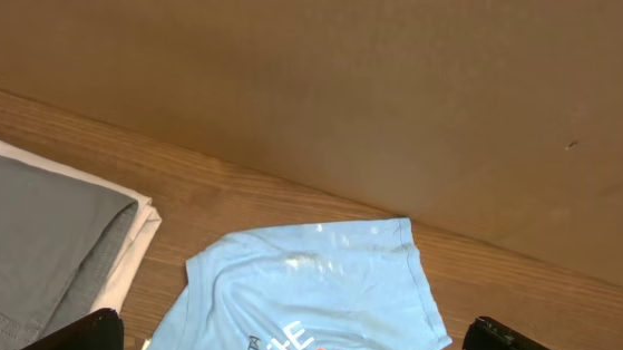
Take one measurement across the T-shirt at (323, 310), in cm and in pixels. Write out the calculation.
True size ~ 35.2 cm
Edge pixels: (166, 315), (436, 308)
Apparent size = sqrt((436 - 166)**2 + (315 - 308)**2) = 270 px
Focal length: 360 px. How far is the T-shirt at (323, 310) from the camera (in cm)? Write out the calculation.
Distance = focal length * true size / apparent size = 360 * 35.2 / 270 = 46.9 cm
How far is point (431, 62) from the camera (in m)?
0.30
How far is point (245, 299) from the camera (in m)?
0.44
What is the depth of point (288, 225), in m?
0.50
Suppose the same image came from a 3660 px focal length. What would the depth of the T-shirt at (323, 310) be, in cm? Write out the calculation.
Distance = focal length * true size / apparent size = 3660 * 35.2 / 270 = 477.2 cm
